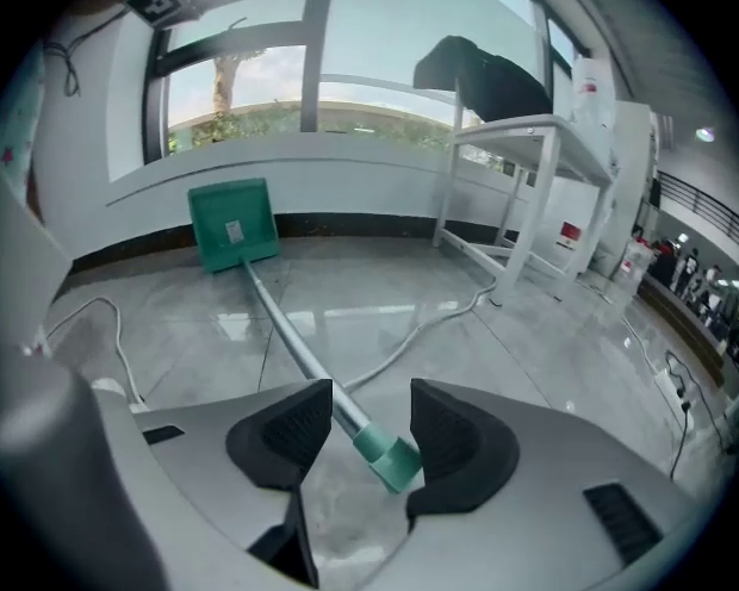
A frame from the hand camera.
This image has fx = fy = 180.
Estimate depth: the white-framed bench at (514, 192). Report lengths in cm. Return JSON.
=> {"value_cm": 61.5}
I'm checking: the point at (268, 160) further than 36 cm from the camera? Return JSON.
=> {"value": true}
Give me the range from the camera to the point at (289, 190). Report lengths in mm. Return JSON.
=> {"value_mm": 585}
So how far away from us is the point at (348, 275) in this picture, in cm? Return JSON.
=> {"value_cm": 46.3}
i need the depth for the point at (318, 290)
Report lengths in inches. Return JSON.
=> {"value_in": 15.7}
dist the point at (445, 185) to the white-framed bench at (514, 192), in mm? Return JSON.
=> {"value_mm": 373}
